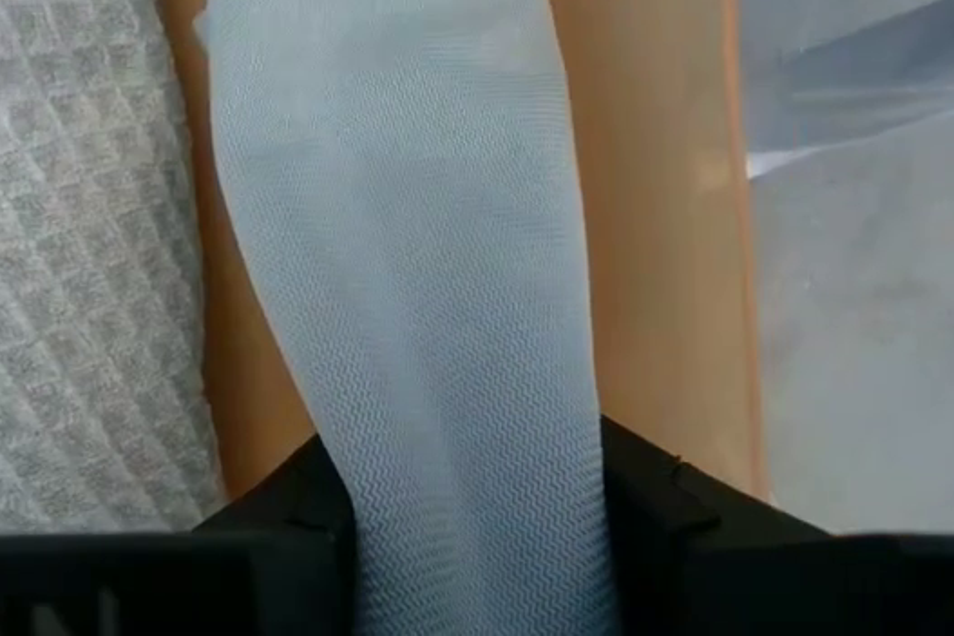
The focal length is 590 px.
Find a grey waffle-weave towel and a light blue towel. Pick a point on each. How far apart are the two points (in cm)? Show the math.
Grey waffle-weave towel: at (15, 419), depth ≈ 9.2 cm
Light blue towel: at (391, 127), depth ≈ 8.7 cm
Offset across the image ≈ 7.4 cm
Depth offset = 9.2 - 8.7 = 0.5 cm
Distance = √(offset across the image² + depth offset²) = √(7.4² + 0.5²) = 7.4 cm
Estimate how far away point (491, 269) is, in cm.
8.3
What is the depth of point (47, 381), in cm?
9.5
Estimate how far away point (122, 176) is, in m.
0.10
